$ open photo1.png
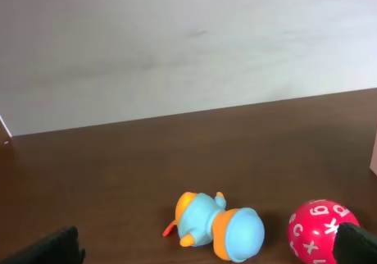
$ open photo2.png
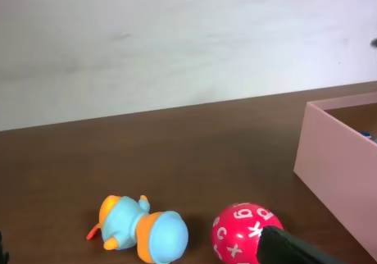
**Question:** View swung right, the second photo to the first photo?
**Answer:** No

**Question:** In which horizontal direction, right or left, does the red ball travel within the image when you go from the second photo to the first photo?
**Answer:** Right

